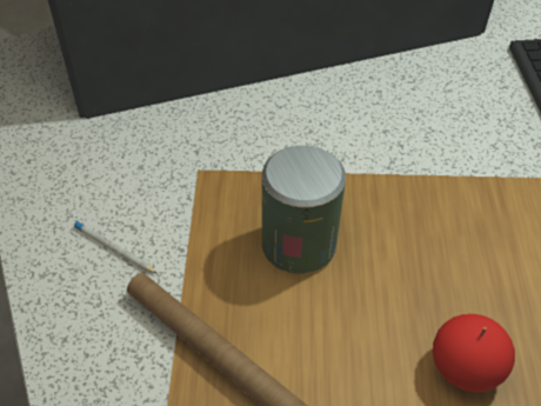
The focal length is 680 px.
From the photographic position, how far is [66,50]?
740 millimetres

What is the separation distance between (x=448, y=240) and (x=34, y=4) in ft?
6.898

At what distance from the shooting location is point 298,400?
567 mm

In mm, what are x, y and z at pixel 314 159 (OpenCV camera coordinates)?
(39, -39, 622)

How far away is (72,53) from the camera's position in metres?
0.741

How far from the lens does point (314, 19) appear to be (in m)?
0.814

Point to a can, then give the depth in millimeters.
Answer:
[301,207], 593 millimeters

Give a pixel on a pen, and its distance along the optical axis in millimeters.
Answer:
(113, 247), 684 millimeters

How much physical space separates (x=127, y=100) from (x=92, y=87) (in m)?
0.048

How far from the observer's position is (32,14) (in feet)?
7.678

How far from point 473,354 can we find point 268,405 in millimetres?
168

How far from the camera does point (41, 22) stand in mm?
2309

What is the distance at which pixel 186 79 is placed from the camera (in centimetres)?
81.9

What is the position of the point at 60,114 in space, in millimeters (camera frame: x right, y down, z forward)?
(-258, -109, 821)

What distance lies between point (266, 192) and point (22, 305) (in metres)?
0.264

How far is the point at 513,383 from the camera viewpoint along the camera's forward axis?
1.993ft
